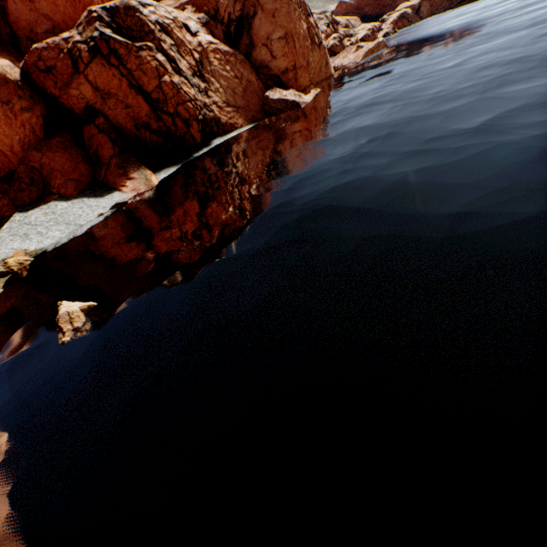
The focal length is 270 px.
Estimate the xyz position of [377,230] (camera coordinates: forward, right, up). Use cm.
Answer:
(1184, 450, 187)

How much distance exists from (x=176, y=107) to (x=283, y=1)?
24.8 metres

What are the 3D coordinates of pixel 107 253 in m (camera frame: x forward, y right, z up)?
(18.75, -11.40, 1.38)

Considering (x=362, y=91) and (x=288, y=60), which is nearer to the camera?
(x=362, y=91)

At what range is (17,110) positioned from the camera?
28.2m

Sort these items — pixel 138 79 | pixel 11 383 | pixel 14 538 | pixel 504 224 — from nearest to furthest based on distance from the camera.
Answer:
pixel 14 538, pixel 504 224, pixel 11 383, pixel 138 79

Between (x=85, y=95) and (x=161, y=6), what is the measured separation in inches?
562

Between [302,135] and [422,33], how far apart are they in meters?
55.8

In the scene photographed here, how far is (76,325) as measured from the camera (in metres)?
12.9

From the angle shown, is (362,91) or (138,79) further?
(362,91)

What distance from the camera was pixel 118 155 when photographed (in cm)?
2997

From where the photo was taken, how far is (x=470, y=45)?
34469mm

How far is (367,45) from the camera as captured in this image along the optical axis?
57.2m

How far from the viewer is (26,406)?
10.1 metres

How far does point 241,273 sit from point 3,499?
9.96 m

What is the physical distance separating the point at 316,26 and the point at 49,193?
159 ft

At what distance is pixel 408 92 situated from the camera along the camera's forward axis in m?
26.7

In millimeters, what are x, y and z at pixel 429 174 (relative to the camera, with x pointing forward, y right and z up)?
(14047, 8011, 5070)

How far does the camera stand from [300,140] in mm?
25266

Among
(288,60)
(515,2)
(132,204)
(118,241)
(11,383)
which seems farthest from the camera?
(515,2)

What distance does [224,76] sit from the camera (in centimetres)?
3644

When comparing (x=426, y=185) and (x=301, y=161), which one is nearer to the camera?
(x=426, y=185)

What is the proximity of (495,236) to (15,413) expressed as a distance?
1836 cm
